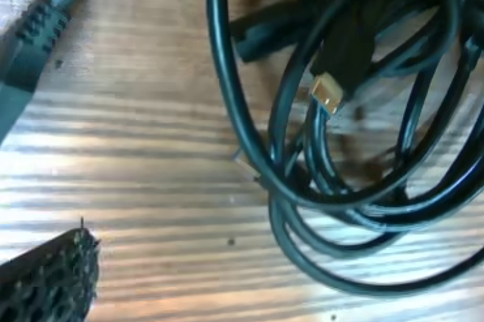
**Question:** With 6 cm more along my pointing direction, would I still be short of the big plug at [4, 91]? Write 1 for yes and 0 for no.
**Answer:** 0

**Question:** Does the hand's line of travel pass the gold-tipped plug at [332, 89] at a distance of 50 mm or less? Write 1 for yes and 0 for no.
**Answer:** 1

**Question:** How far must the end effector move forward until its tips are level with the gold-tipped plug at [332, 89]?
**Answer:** 3.2 cm

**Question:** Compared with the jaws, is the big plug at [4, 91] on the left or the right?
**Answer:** left

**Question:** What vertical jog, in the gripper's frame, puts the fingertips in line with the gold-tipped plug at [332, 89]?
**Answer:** 2.6 cm up

